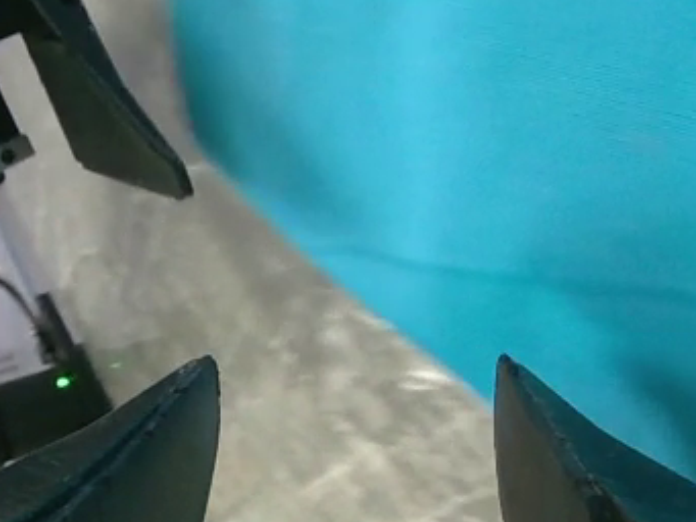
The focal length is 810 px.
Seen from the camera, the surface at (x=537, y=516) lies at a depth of 0.106 metres.
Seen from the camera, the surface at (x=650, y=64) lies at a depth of 0.138 metres.
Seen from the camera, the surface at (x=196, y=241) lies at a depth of 0.364 metres.
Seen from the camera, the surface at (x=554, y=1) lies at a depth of 0.153 metres.
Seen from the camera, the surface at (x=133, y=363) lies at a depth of 0.513 metres.
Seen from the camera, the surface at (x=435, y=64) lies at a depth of 0.187 metres.
